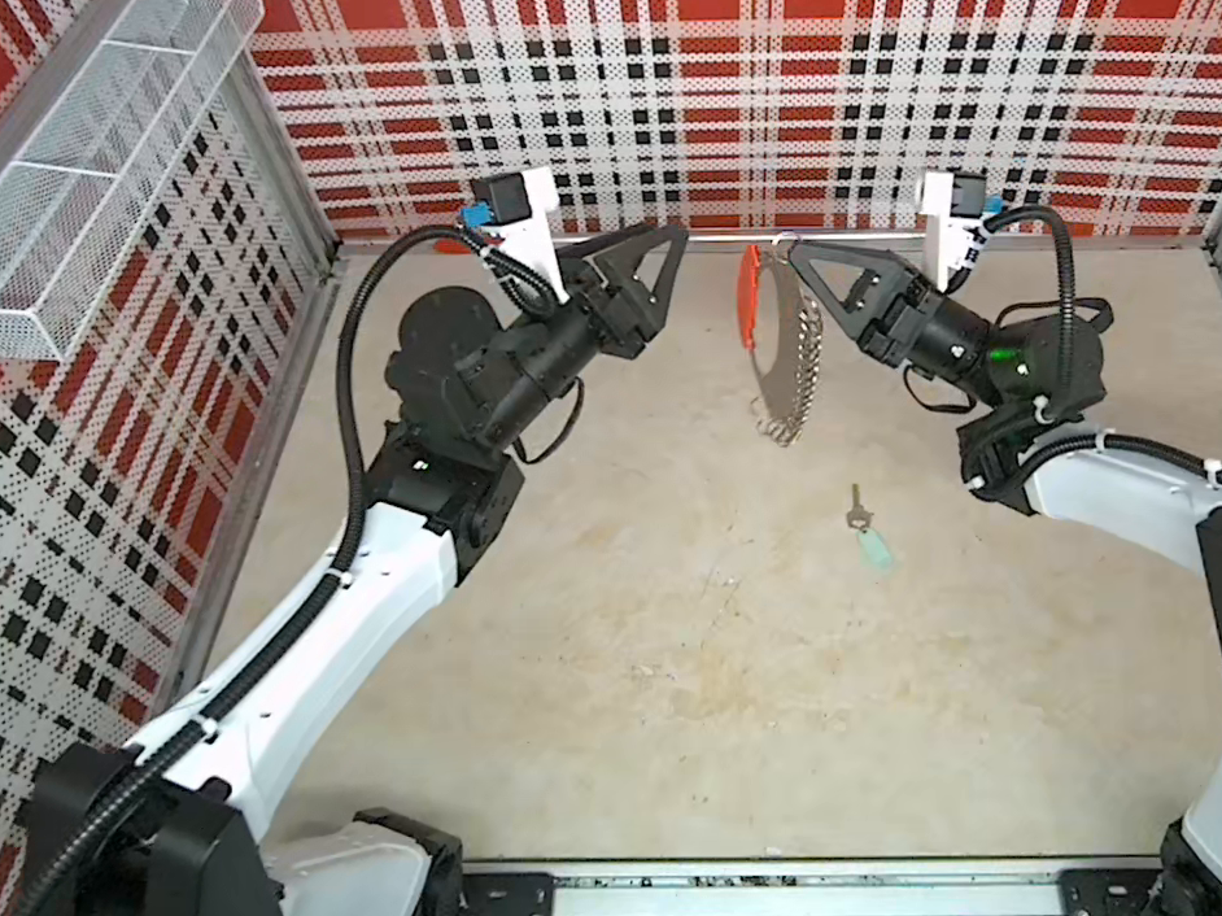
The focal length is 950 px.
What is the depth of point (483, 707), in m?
0.871
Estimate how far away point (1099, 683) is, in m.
0.889
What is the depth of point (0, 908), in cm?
72.7
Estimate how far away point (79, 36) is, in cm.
81.1
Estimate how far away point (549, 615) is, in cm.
92.3
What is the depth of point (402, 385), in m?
0.546
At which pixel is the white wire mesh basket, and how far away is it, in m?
(20, 278), 0.697 m
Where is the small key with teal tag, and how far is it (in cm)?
(859, 517), 99.3 cm
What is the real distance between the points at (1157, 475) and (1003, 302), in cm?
16.7
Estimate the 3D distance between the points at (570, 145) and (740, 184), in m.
0.225
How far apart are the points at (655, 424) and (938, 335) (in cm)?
45.1
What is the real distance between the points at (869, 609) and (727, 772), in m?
0.204
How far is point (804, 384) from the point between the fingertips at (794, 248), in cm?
10.4
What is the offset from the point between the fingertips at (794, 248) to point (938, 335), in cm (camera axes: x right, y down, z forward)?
10.5, 6.4, -0.8
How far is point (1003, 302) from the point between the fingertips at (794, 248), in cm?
15.8
